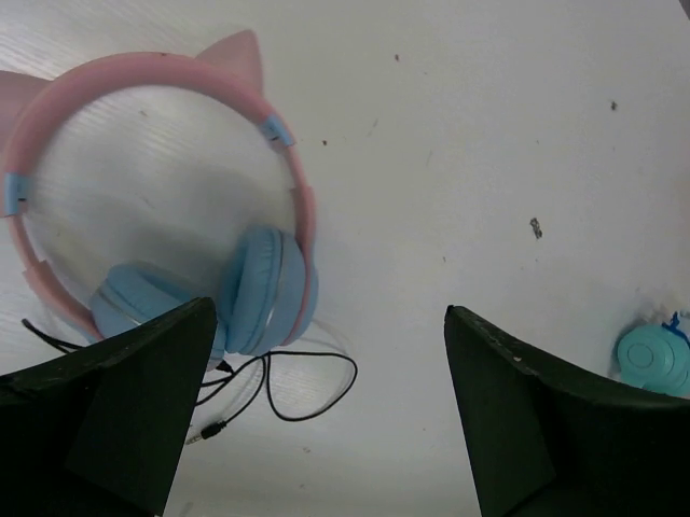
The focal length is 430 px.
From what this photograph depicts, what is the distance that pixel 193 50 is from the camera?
271 mm

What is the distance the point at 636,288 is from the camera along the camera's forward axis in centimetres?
60.4

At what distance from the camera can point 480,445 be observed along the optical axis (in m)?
0.110

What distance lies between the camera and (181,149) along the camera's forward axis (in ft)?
0.928

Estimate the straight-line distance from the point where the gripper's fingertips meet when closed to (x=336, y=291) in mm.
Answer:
220

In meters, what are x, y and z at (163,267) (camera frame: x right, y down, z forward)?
(-0.128, 0.004, 0.297)

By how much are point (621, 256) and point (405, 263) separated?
0.359 meters

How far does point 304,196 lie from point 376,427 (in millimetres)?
254

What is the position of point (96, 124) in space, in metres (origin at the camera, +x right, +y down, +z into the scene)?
(-0.152, -0.085, 0.257)

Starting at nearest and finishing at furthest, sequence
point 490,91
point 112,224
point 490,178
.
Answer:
1. point 112,224
2. point 490,91
3. point 490,178

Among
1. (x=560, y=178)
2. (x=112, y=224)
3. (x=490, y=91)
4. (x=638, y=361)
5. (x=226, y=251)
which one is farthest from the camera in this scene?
(x=638, y=361)

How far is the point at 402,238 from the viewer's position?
388 mm

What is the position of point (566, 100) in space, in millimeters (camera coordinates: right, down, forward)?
(233, -170, 441)

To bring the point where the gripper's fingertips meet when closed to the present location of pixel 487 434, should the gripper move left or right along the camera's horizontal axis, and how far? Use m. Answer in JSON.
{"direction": "right", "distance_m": 0.041}

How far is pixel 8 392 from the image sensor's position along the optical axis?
0.068m

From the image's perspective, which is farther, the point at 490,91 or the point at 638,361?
the point at 638,361

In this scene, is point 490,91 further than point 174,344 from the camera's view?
Yes

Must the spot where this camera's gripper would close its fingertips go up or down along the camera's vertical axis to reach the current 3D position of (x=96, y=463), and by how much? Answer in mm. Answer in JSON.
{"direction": "down", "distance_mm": 22}

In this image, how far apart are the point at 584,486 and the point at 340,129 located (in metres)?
0.303

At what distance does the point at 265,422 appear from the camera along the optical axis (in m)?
0.371

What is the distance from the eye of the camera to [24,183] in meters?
0.236

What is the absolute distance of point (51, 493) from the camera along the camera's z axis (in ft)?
0.234

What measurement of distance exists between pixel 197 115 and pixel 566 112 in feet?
1.236

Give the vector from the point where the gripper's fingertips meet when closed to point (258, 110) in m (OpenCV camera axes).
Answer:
(-0.052, -0.118, 0.132)

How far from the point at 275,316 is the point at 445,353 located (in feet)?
0.819

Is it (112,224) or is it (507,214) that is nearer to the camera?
(112,224)

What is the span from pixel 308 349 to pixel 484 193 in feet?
0.752
